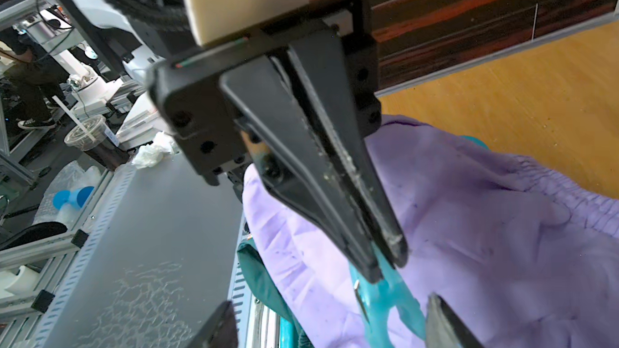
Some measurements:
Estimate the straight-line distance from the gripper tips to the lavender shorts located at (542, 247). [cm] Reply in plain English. The distance separating the lavender shorts located at (542, 247) from the fingertips is 19.7 cm.
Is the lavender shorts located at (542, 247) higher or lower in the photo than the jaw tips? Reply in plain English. In the photo, the lavender shorts located at (542, 247) appears higher than the jaw tips.
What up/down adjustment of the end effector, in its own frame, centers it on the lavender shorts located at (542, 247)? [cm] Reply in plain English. The TCP, moving up or down in the gripper's own frame to center on the lavender shorts located at (542, 247), needs to go 7.2 cm down.
